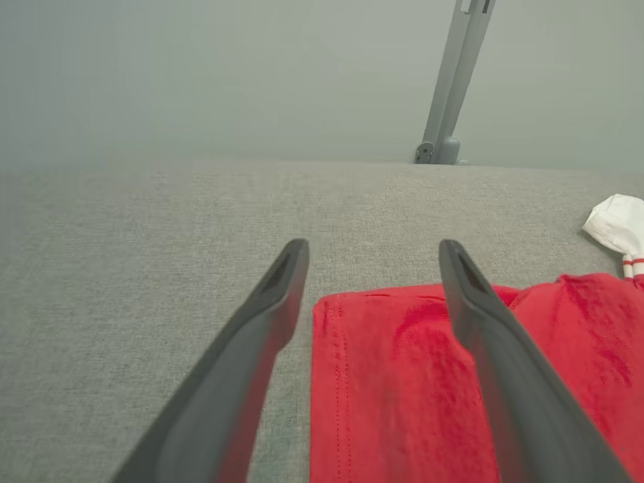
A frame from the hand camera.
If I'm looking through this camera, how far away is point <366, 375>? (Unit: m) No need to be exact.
0.17 m.

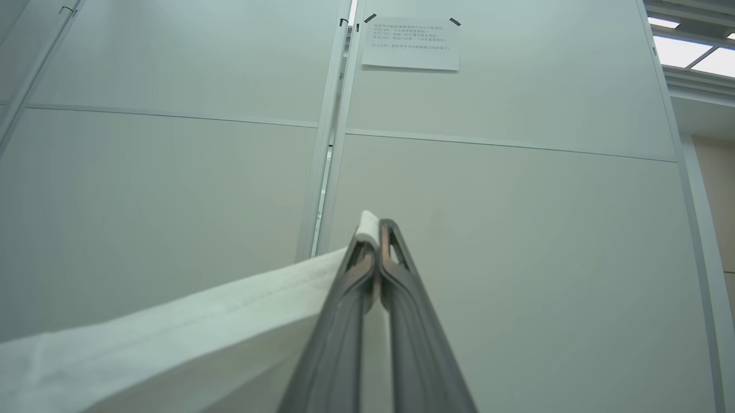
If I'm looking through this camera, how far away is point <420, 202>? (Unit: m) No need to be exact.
0.81 m.

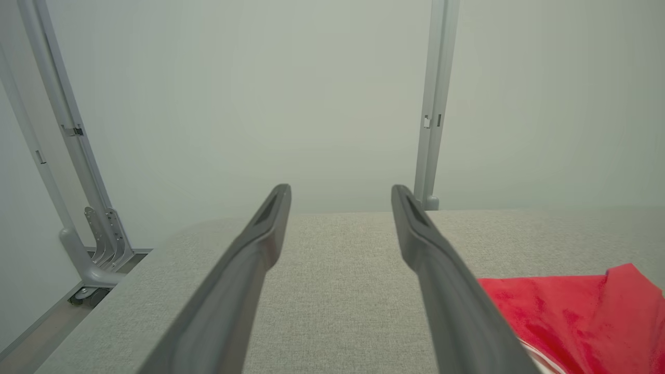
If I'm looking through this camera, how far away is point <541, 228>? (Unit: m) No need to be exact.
0.42 m.

